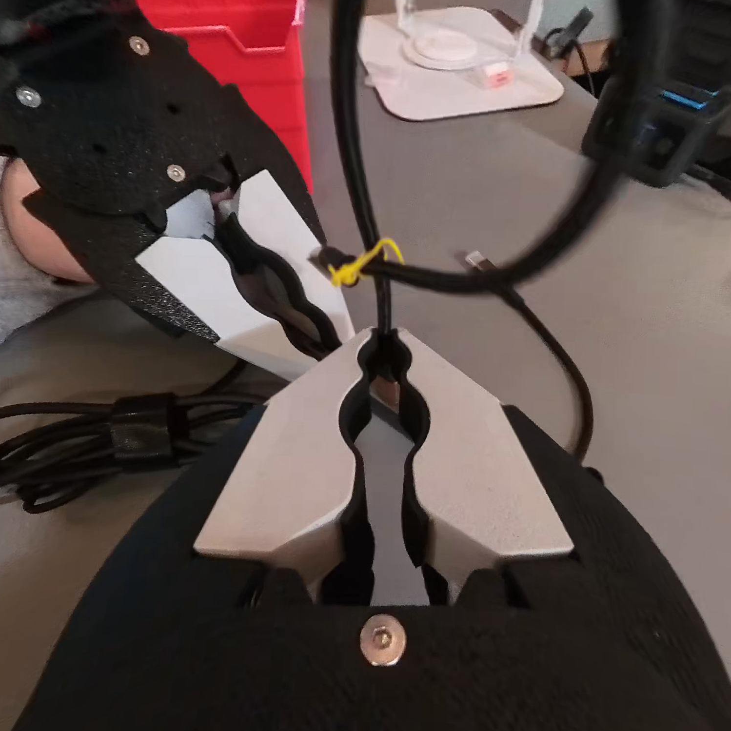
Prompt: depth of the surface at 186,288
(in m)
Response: 0.153

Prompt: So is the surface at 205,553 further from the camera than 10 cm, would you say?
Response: no

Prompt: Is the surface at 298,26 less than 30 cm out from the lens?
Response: yes

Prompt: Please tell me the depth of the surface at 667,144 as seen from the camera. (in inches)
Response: 10.1

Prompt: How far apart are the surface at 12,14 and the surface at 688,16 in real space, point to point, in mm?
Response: 371

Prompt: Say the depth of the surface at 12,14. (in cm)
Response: 9.6

